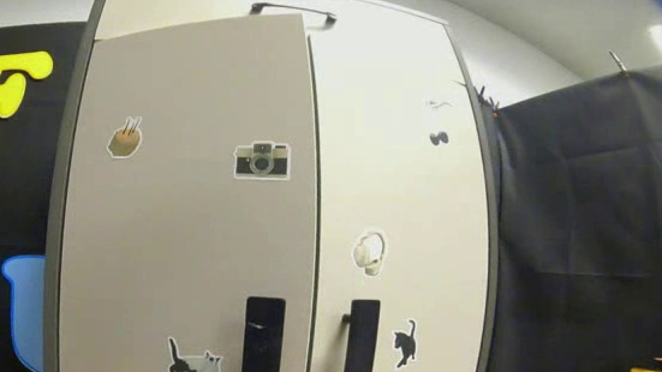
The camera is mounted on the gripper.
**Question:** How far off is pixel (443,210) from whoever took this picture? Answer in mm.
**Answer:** 421 mm

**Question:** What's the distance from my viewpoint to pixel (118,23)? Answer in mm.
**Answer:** 419 mm

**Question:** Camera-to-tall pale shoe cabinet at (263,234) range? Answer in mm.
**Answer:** 319 mm

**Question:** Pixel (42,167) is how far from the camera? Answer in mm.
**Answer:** 686 mm

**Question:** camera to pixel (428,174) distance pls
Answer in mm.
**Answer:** 425 mm

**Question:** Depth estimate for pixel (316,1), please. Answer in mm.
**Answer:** 533 mm

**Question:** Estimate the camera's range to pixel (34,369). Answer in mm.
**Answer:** 539 mm

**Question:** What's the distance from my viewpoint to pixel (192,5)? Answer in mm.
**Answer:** 466 mm

